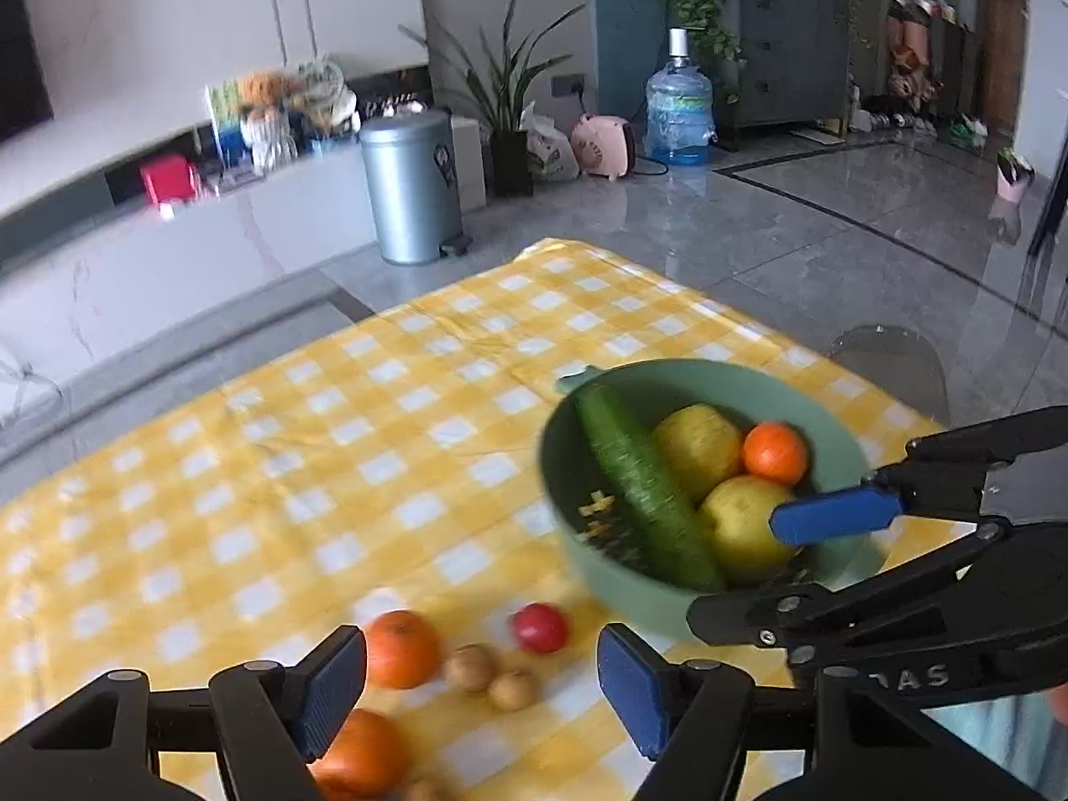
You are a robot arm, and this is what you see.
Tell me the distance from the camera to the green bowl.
40.3 cm
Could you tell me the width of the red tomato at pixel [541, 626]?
3.0 cm
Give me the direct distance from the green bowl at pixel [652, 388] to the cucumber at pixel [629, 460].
8.1 cm
